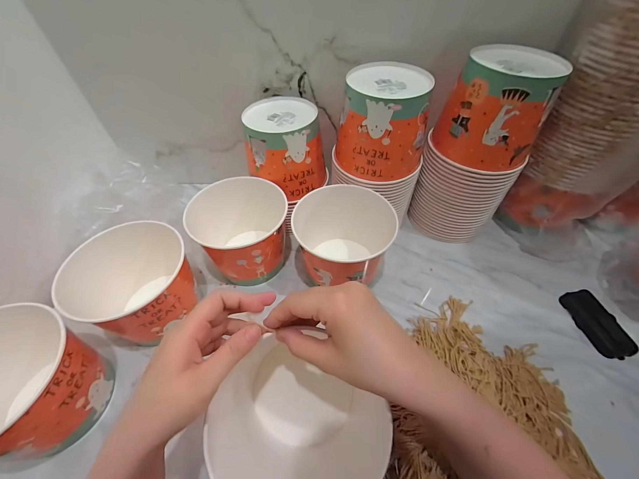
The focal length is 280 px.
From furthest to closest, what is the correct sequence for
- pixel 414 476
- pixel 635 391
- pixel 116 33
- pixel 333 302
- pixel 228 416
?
pixel 116 33 > pixel 635 391 > pixel 228 416 > pixel 414 476 > pixel 333 302

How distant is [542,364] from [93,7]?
2.989 ft

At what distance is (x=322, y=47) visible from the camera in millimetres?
474

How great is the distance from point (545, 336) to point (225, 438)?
0.499m

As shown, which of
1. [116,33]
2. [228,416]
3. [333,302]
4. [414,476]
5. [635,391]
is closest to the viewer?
[333,302]

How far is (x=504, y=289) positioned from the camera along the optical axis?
1.619 feet

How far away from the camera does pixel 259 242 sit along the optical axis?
16.60 inches

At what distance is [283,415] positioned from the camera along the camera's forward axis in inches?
13.93

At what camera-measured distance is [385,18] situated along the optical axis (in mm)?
451

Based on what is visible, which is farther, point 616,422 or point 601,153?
point 601,153

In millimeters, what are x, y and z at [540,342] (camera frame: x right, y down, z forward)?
(354, 164, 444)

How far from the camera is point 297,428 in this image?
13.66 inches

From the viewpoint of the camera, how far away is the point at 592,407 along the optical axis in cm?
38.7

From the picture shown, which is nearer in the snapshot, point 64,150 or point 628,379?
point 628,379

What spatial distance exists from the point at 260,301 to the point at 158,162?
0.562m

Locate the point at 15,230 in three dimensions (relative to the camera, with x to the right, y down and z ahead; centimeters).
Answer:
(-47.4, -1.4, 43.3)

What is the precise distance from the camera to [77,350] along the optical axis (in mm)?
348

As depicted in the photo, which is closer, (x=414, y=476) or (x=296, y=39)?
(x=414, y=476)

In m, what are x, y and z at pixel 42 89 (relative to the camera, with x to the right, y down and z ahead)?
(-0.470, -0.255, 0.471)

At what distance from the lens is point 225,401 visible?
35.0 centimetres

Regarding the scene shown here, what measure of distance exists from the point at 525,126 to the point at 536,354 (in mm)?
345

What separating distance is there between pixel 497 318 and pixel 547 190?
0.780 feet

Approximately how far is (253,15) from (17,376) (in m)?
0.643
